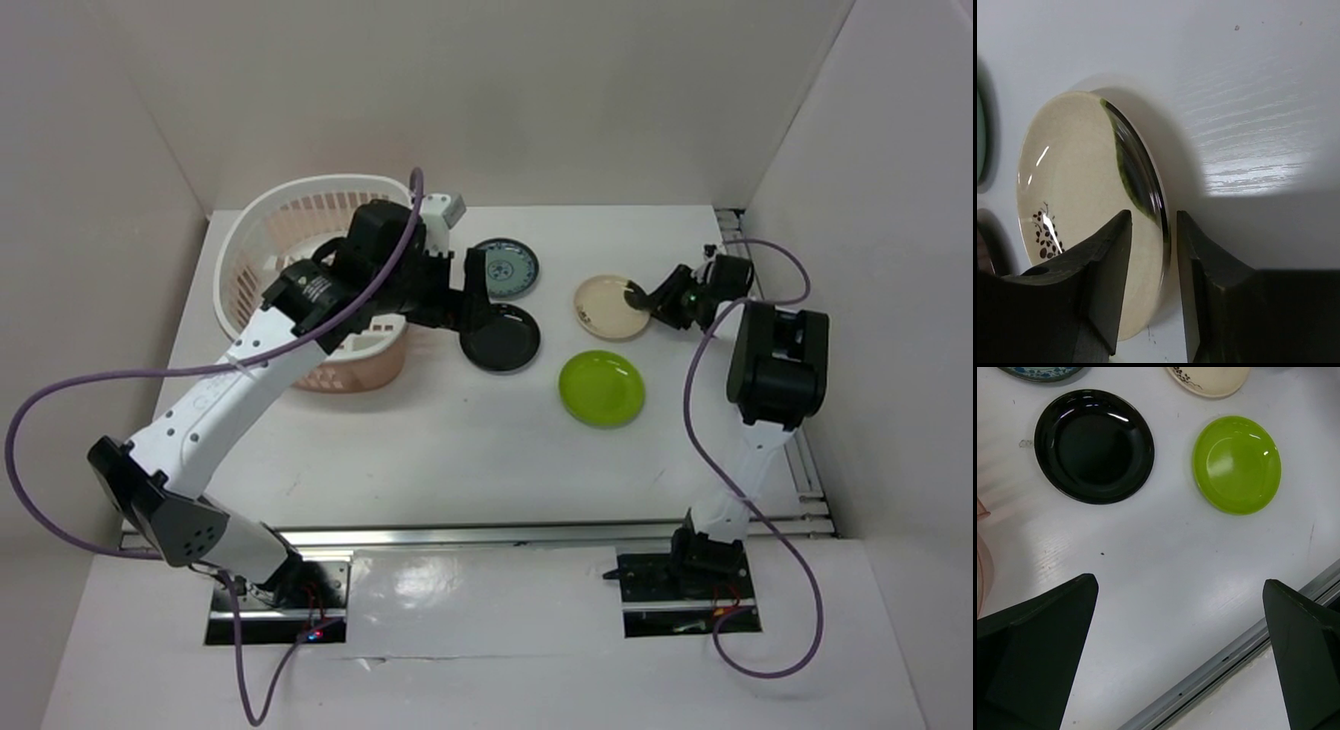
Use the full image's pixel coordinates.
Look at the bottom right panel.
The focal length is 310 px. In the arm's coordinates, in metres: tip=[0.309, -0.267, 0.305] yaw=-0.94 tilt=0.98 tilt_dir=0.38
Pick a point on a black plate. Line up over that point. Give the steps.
Black plate: at (1094, 445)
Where the gripper would land: (1113, 571)
Error right in the picture ≈ -0.029 m
Error up in the picture ≈ 0.165 m
Picture right, in the arm's axes = (cos(yaw), sin(yaw)) = (cos(-0.94), sin(-0.94)) = (0.590, -0.808)
Picture up, in the arm's axes = (-sin(yaw), cos(yaw)) = (0.808, 0.590)
Move = error right * picture right + error up * picture up = -0.029 * (0.590, -0.808) + 0.165 * (0.808, 0.590) = (0.116, 0.121) m
Goal = tip + move = (0.309, -0.267) + (0.116, 0.121) = (0.425, -0.146) m
Distance to move = sqrt(0.116^2 + 0.121^2) = 0.168 m
Lined up before the move (within 0.02 m)? 0.168 >= 0.02, so no
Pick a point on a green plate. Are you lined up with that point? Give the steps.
Green plate: at (1236, 464)
Where the gripper would land: (1113, 571)
Error right in the picture ≈ 0.183 m
Error up in the picture ≈ 0.165 m
Picture right, in the arm's axes = (cos(yaw), sin(yaw)) = (cos(-0.94), sin(-0.94)) = (0.590, -0.808)
Picture up, in the arm's axes = (-sin(yaw), cos(yaw)) = (0.808, 0.590)
Move = error right * picture right + error up * picture up = 0.183 * (0.590, -0.808) + 0.165 * (0.808, 0.590) = (0.241, -0.051) m
Goal = tip + move = (0.309, -0.267) + (0.241, -0.051) = (0.550, -0.318) m
Distance to move = sqrt(0.241^2 + (-0.051)^2) = 0.246 m
Lined up (within 0.02 m)? 0.246 >= 0.02, so no
